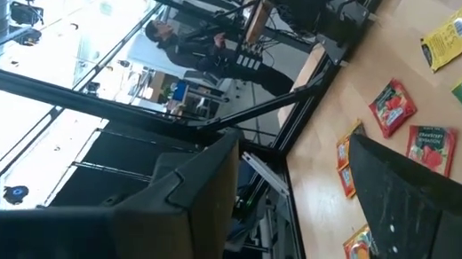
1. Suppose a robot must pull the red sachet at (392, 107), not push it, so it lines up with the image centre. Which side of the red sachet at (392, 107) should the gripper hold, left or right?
left
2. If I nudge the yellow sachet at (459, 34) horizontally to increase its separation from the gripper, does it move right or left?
right
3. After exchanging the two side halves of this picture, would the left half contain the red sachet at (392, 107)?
yes
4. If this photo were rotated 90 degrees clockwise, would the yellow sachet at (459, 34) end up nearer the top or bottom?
bottom
